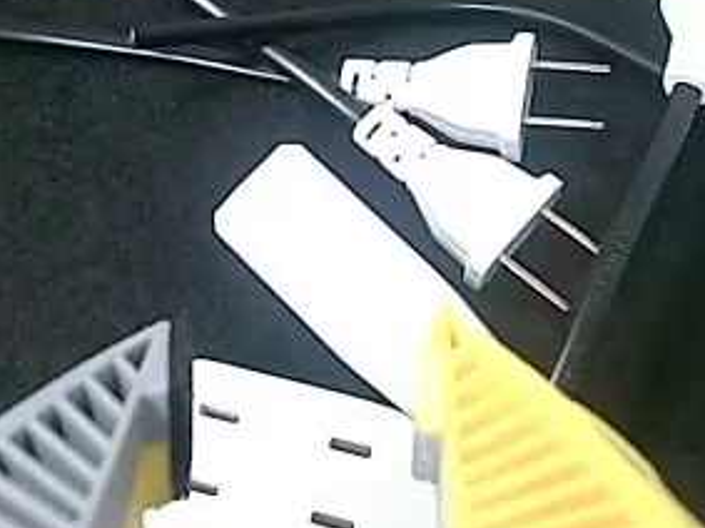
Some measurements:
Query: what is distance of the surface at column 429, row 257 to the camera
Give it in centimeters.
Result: 22.1 cm
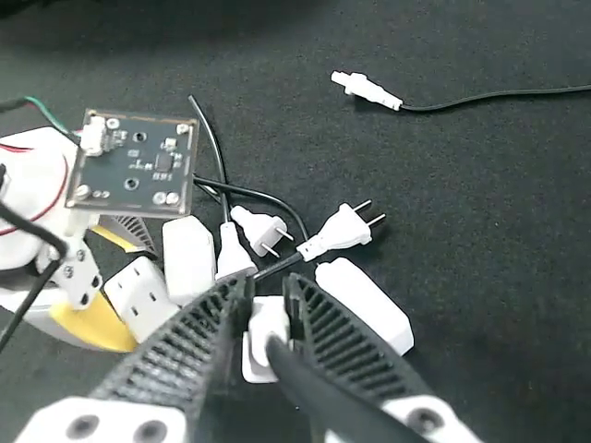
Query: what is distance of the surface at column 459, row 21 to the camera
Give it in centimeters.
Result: 28.9 cm
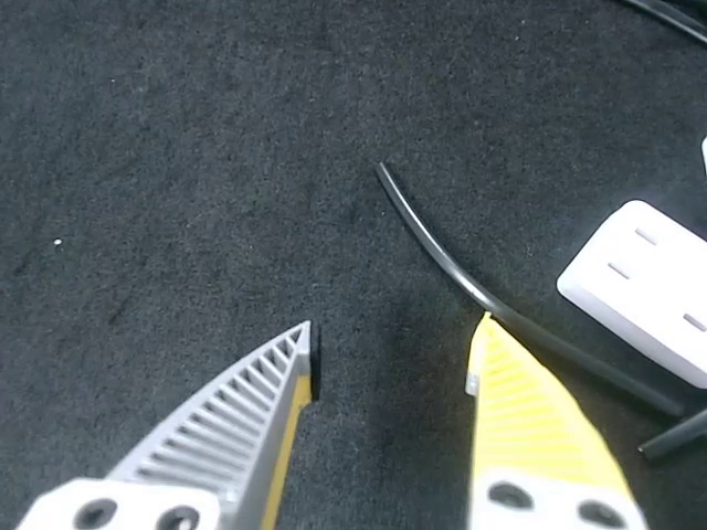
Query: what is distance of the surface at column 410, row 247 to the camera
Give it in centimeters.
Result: 16.0 cm
